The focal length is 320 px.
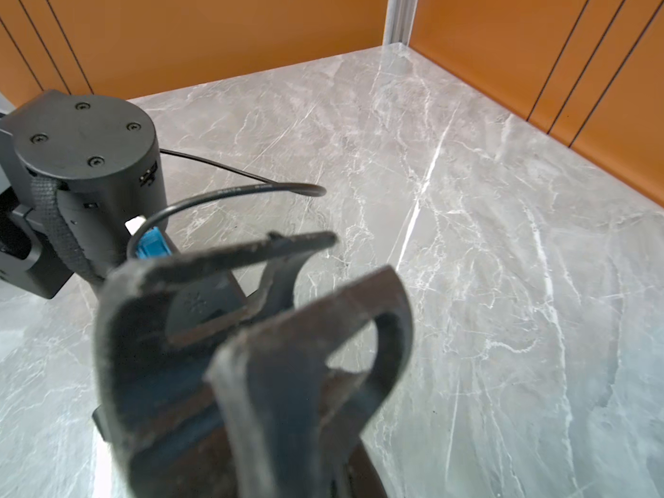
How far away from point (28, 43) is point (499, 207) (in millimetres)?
709

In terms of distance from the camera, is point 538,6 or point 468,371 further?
point 538,6

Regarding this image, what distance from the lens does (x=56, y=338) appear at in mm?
255

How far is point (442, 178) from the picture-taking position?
1.343ft

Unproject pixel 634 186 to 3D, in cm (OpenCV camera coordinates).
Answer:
(36.8, -7.3, 44.2)

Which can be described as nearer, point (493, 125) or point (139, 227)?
point (139, 227)

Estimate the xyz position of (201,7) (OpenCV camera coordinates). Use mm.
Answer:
(-226, -387, 517)

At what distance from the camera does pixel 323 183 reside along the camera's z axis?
0.395 meters

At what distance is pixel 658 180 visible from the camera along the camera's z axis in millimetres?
421

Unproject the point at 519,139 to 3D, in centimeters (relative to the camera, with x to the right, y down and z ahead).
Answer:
(24.9, -13.9, 46.4)

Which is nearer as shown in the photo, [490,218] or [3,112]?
[3,112]

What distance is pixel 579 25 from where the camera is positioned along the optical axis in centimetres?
43.5

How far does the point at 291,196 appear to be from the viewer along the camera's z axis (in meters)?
0.378

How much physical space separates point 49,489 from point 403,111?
55.1 centimetres

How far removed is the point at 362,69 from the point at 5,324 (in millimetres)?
613

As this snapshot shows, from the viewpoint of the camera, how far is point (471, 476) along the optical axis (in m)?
0.222

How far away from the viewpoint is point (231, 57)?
591 millimetres

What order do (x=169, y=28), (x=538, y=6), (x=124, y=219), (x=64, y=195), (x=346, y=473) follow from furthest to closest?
(x=169, y=28)
(x=538, y=6)
(x=124, y=219)
(x=64, y=195)
(x=346, y=473)

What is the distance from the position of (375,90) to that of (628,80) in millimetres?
309

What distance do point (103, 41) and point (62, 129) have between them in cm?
51.5

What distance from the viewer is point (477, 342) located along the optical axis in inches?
11.00

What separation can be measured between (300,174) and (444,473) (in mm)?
310

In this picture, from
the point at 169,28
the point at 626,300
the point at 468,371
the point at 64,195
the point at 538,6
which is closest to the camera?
the point at 64,195
